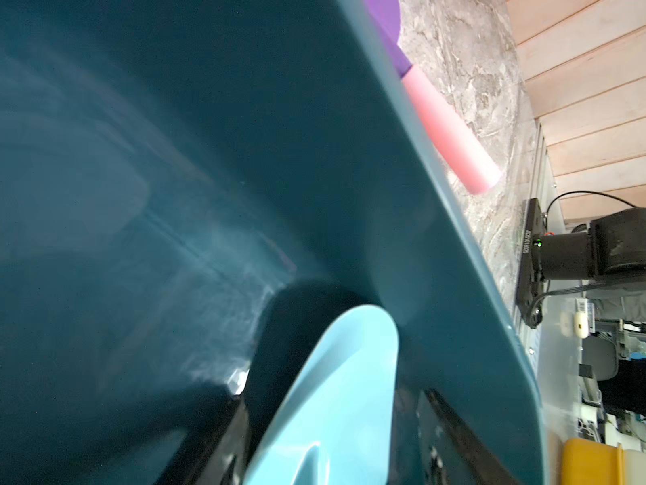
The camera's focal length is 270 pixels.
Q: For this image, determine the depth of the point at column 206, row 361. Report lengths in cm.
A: 9 cm, roughly.
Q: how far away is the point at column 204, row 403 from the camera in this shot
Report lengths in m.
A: It's roughly 0.09 m from the lens.
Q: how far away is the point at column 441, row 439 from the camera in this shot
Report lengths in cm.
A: It's about 7 cm away.
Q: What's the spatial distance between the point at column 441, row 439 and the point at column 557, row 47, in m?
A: Roughly 0.62 m in a straight line.
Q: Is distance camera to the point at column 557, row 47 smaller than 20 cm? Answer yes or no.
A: no
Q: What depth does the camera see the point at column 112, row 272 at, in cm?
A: Close to 7 cm.
